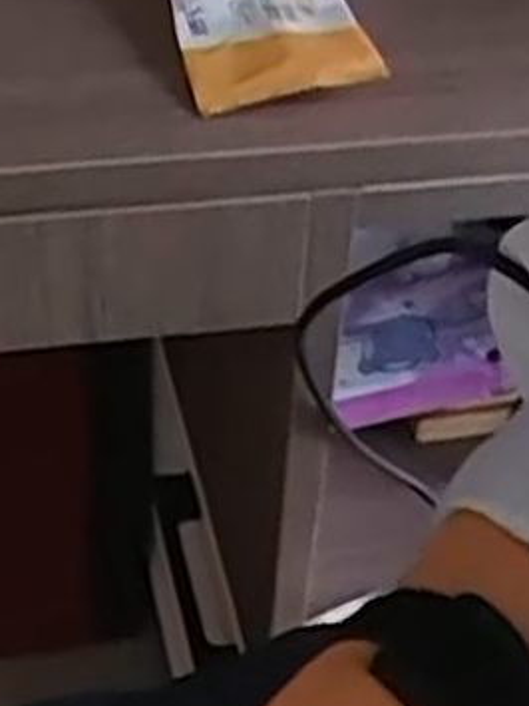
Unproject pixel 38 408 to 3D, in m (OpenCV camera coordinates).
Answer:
(-0.148, 0.037, 0.868)

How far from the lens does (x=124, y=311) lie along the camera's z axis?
0.50 metres

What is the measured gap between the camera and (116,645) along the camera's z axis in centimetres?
123.3

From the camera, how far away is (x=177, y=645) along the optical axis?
1.07m

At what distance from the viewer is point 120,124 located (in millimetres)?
486

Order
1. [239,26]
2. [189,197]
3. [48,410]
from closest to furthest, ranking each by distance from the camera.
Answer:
[189,197] < [239,26] < [48,410]

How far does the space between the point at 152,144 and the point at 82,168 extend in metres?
0.03

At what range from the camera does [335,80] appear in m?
0.50

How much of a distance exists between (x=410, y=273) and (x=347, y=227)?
0.918ft

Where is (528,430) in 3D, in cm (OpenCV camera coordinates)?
(7.7, 2.3, 38.6)

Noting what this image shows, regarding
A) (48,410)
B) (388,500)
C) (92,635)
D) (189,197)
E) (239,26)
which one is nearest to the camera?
(189,197)

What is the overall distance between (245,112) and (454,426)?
14.79 inches

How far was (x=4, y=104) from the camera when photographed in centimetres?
50.9

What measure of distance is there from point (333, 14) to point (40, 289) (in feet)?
0.54

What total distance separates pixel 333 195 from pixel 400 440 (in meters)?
0.35

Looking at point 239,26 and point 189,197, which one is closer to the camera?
point 189,197

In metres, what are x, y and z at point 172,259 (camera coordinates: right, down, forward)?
(-0.034, -0.035, 0.497)

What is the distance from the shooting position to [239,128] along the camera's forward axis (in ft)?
1.60

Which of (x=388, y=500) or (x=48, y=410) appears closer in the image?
(x=388, y=500)

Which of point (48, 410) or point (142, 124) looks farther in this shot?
point (48, 410)

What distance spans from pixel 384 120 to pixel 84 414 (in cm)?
43.9

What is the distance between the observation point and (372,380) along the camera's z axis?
2.456 ft

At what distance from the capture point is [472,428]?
0.82 m
